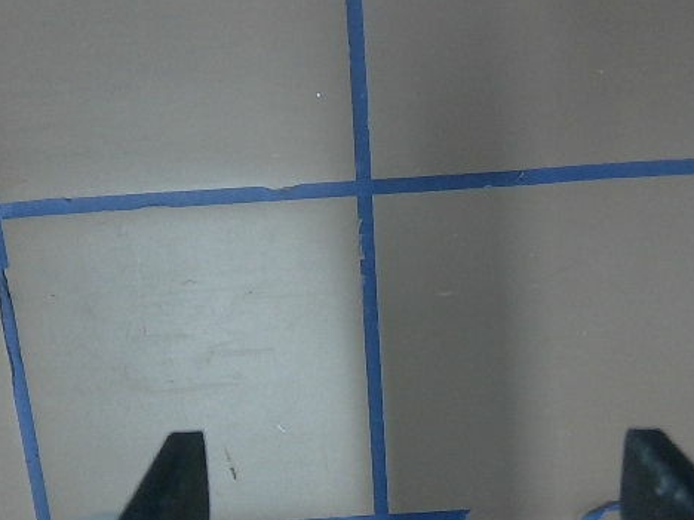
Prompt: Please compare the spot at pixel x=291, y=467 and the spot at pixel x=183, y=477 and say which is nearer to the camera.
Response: The spot at pixel x=183, y=477.

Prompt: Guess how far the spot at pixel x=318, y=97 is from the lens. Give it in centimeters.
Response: About 43.4 centimetres.

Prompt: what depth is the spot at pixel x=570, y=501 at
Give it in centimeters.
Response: About 48.8 centimetres.

